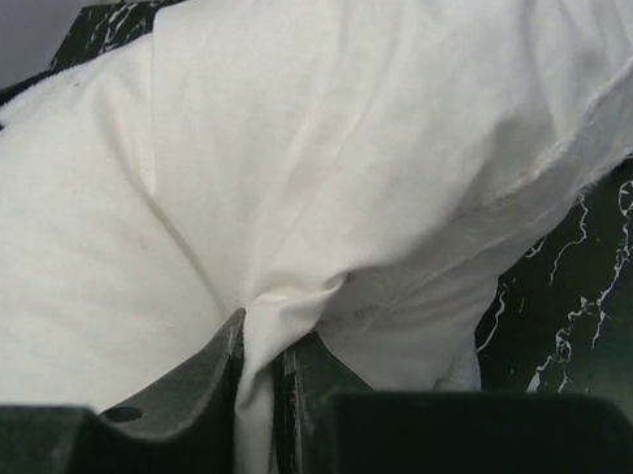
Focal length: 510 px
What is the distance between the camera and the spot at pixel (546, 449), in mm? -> 35 mm, roughly.
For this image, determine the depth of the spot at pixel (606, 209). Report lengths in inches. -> Approximately 14.1 in.
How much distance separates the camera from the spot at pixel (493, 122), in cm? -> 12.5 cm, roughly.
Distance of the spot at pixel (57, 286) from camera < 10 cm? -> no
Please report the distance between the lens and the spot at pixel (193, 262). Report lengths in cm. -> 15.4 cm from the camera.
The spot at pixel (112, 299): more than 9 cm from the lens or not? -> yes
